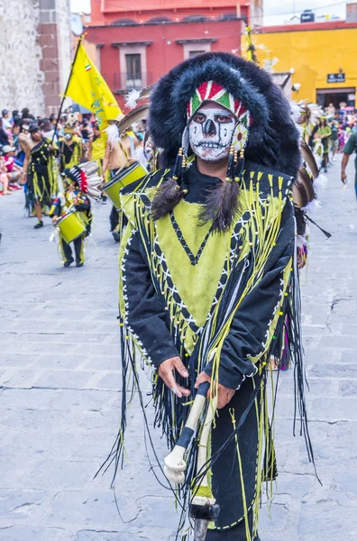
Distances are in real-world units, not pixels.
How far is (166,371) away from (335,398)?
2.37 metres

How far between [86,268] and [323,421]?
529 cm

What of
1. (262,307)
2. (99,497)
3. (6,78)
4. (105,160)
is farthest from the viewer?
(6,78)

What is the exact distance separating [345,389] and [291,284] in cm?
237

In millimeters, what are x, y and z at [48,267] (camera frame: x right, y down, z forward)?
(-1542, -37, 9383)

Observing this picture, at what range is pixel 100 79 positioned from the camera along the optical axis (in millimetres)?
8023

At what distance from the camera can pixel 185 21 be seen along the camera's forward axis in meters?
42.0

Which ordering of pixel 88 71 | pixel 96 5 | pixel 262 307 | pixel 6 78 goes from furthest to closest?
pixel 96 5
pixel 6 78
pixel 88 71
pixel 262 307

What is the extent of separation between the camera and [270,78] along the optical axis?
9.29ft

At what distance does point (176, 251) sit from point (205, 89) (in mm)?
563

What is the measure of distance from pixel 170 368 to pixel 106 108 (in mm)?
5911

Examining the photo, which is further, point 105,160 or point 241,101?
point 105,160

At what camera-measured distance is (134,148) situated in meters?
11.7

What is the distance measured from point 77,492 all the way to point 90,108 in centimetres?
520

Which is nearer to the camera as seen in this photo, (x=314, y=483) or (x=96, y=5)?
(x=314, y=483)

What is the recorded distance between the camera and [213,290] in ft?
8.76

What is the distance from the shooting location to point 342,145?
3250cm

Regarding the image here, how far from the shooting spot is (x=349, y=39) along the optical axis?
4078cm

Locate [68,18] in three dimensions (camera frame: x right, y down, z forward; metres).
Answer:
(-3.96, -9.04, 28.45)

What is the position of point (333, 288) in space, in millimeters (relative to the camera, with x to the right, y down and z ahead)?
(1500, 179, 7691)

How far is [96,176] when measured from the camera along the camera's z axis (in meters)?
9.59

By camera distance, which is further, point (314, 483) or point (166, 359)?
point (314, 483)

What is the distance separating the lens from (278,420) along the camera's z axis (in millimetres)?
4469
